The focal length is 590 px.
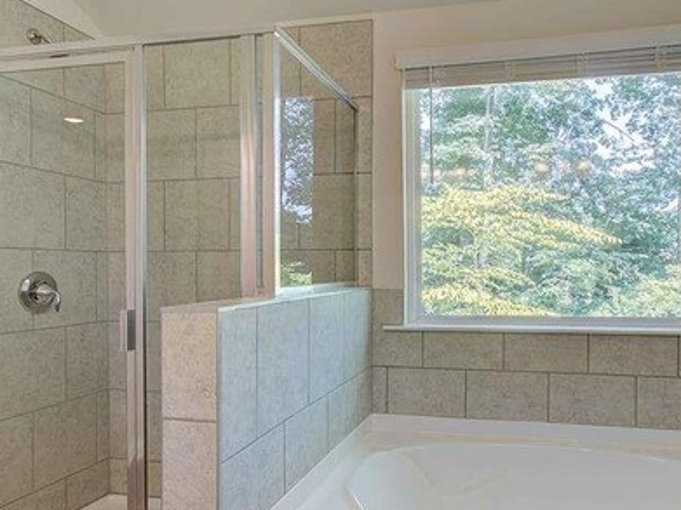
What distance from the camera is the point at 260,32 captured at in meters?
1.81

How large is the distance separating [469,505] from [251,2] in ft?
7.22

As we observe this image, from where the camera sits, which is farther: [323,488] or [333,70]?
[333,70]

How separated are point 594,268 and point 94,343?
1965mm

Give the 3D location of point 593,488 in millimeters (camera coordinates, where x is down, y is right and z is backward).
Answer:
(862, 933, -2116)

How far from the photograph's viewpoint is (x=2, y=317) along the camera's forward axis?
2.21m

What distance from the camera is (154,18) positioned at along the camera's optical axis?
2635mm

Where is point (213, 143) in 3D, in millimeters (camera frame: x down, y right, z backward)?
(-449, -511, -2446)

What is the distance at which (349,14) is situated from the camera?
2525 mm

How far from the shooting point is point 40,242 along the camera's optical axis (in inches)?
90.7

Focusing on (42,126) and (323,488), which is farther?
(42,126)

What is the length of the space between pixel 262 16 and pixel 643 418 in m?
2.26

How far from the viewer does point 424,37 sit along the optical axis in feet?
8.05

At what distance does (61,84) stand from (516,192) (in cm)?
175

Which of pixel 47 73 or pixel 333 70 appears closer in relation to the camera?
pixel 47 73

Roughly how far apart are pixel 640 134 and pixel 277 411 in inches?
67.9

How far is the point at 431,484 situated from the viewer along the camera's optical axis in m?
2.21

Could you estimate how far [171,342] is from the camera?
4.34 ft

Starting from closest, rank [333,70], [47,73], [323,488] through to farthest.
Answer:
[323,488] < [47,73] < [333,70]

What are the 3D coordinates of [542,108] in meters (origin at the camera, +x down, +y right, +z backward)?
(-0.58, 0.81, -2.35)

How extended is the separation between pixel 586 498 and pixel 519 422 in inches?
14.1

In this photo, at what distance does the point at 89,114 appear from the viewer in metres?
2.24

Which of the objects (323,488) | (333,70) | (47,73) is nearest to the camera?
(323,488)
